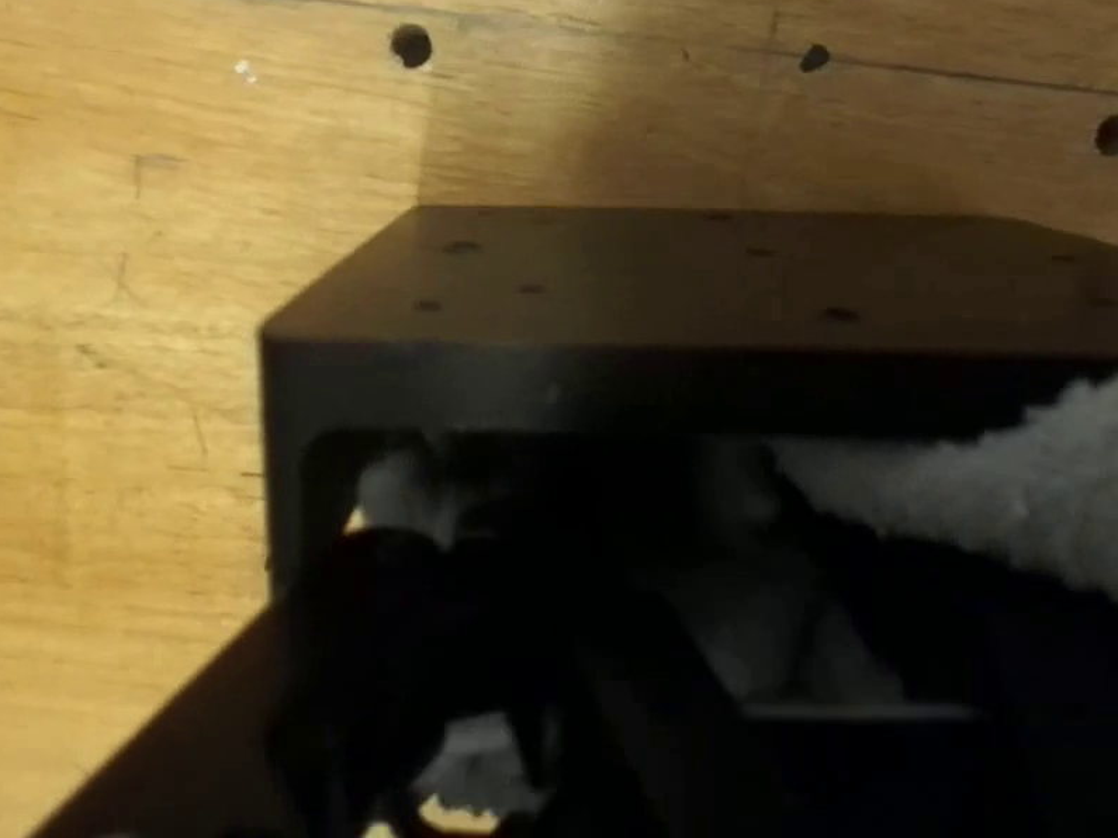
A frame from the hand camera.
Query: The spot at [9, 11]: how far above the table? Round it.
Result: It's 0.00 meters up.
